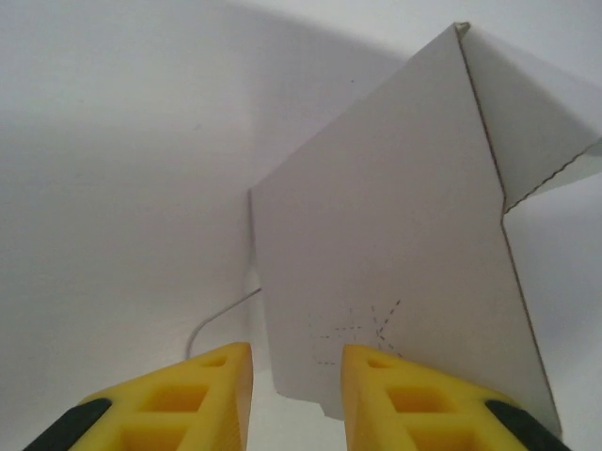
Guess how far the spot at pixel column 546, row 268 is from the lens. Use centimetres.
31.5 cm.
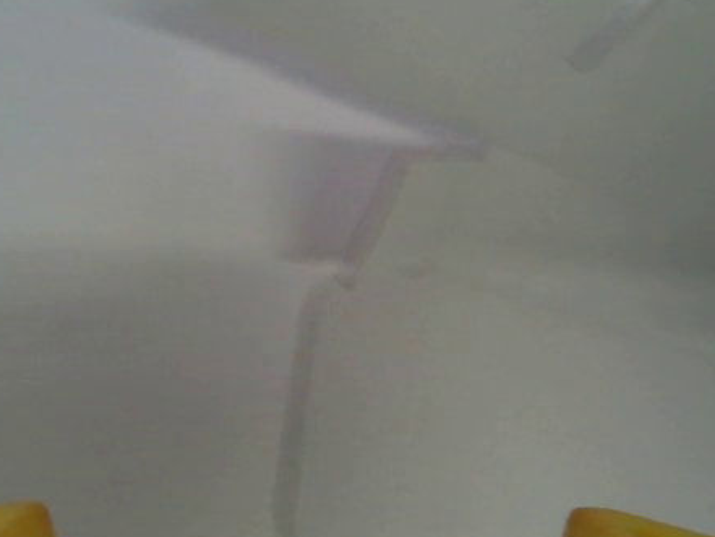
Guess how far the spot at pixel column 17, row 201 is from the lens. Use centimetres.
14.1 cm.
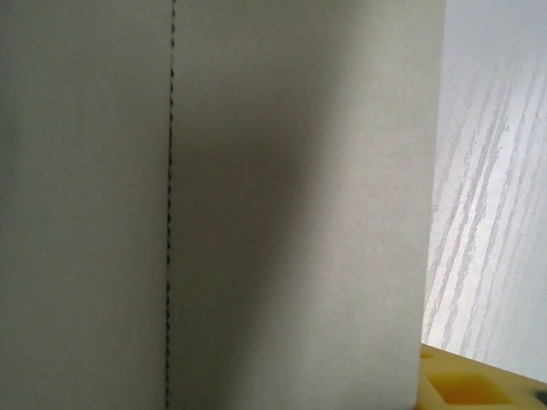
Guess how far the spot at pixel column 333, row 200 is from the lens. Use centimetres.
6.0 cm.
